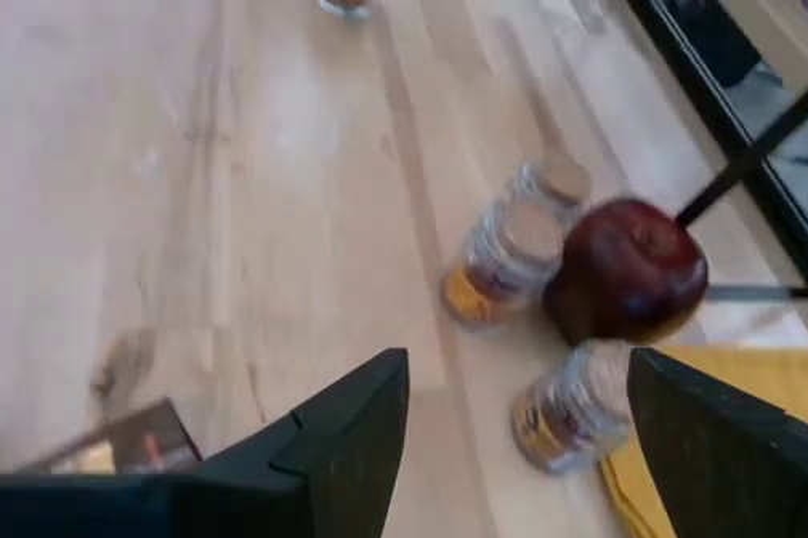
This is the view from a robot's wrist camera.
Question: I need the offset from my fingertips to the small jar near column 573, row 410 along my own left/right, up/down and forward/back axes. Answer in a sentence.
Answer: For the jaws to reach the small jar near column 573, row 410, they need to travel 26 millimetres to the right, 57 millimetres down and 70 millimetres forward.

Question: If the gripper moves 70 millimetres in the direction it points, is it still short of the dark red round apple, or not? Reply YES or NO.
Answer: YES

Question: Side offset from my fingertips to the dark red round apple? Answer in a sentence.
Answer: Centering the tool tip on the dark red round apple calls for a sideways translation of 53 millimetres to the right.

